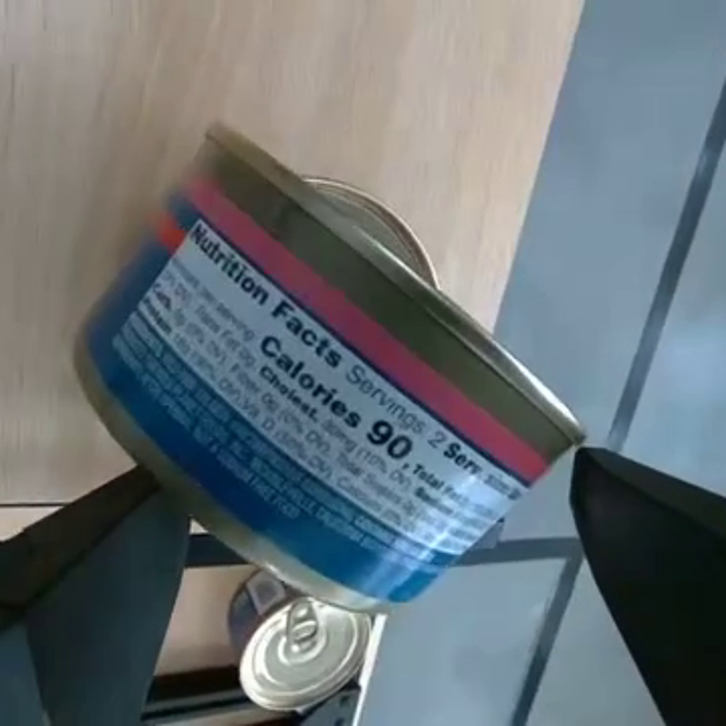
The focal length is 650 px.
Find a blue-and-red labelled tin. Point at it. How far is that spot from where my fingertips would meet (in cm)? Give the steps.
Where the fingertips would meet: at (391, 474), depth ≈ 10.9 cm
Blue-and-red labelled tin: at (319, 402), depth ≈ 8.9 cm
Ahead = object depth − fingertip depth = 8.9 − 10.9 = -2.0 cm
Right of the fingertips ≈ -1.2 cm
Down from the fingertips ≈ -1.3 cm
Straight-line distance = √(ahead² + right² + down²) = √((-2.0)² + (-1.2)² + (-1.3)²) = 2.7 cm
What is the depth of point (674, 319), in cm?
174.6
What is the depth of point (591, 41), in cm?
136.4
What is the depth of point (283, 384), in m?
0.089
